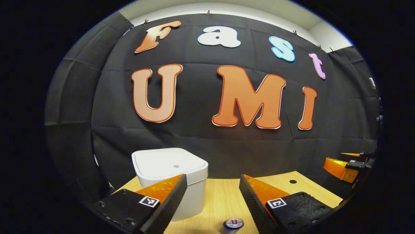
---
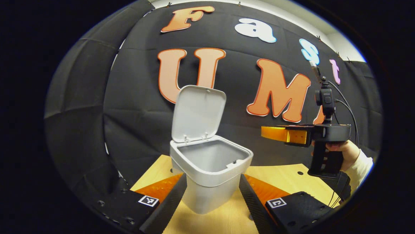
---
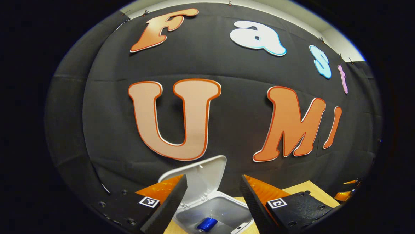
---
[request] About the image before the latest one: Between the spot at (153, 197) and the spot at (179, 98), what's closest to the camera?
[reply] spot at (153, 197)
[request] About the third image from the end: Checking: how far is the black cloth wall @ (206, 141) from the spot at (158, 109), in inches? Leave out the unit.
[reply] 13.0
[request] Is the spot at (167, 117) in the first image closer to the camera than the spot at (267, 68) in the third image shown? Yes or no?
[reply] no
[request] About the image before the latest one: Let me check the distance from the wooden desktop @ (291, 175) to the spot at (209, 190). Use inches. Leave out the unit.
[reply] 28.3
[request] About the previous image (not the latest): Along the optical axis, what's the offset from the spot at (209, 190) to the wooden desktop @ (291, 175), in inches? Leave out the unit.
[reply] 12.0
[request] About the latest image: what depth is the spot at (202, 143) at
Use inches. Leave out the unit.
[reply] 14.2
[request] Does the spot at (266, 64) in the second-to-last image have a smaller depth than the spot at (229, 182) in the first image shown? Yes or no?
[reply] yes
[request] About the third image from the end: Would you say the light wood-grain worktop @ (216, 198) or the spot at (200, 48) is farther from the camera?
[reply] spot at (200, 48)
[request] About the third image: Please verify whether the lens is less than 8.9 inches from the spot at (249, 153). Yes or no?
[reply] no
